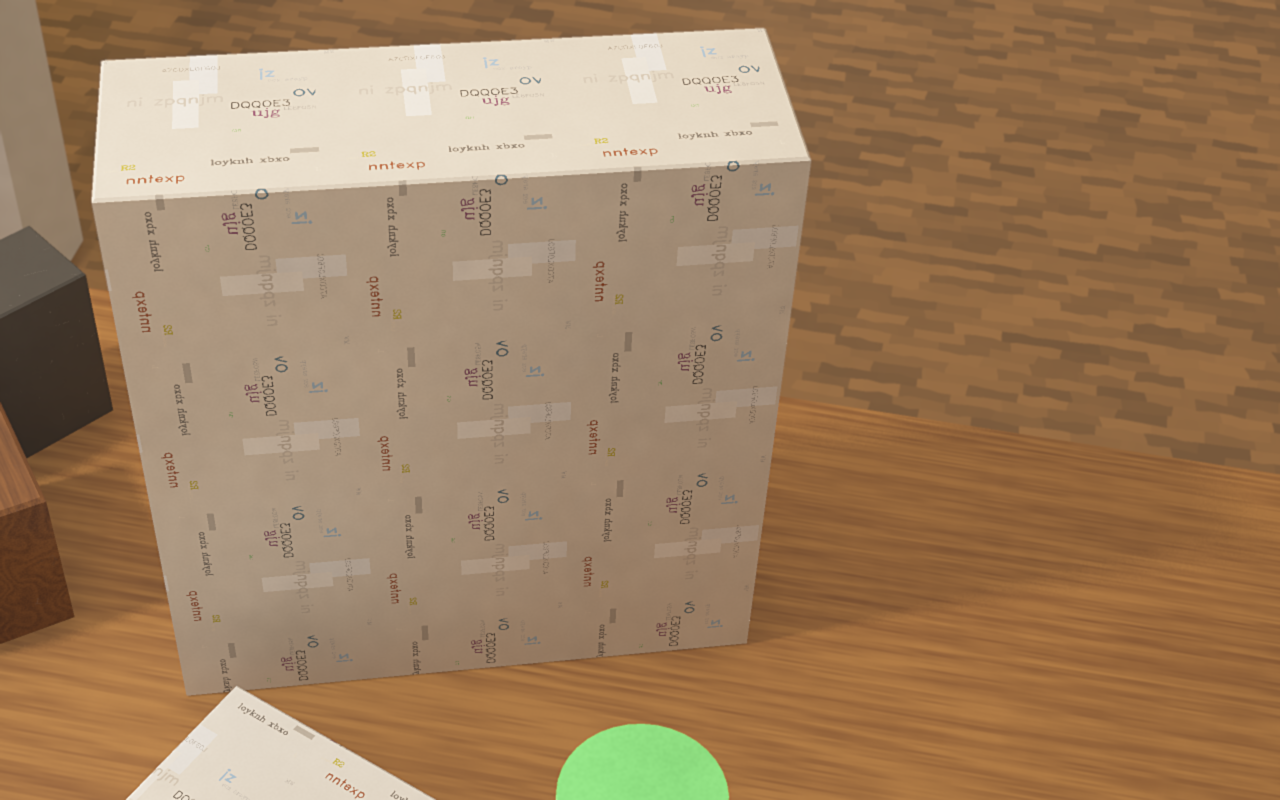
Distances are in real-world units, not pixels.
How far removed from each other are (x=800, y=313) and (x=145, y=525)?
1493 millimetres

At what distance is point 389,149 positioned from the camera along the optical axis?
1.675 ft

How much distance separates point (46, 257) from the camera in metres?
0.681

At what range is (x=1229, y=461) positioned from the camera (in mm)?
2000

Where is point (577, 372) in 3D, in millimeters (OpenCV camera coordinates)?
(-18, -8, 558)

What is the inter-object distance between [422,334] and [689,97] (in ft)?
0.319

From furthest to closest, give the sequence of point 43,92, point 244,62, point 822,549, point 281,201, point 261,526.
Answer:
point 43,92 → point 822,549 → point 261,526 → point 244,62 → point 281,201

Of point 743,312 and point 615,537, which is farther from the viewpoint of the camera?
point 615,537

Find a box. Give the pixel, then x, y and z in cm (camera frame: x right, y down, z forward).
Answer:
[452, 345], at (-5.2, -1.5, 54.3)

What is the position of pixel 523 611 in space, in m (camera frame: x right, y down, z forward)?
(-0.037, 0.068, 0.629)

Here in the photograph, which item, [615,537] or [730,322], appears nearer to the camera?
[730,322]

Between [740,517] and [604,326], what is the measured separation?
96 millimetres

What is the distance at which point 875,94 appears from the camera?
7.954ft

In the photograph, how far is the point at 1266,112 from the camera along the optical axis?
2.435 meters

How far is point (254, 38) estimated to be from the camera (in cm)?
244.9

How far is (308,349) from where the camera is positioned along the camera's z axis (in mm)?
536

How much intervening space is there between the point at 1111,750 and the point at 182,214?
0.341 meters

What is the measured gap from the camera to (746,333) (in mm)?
557
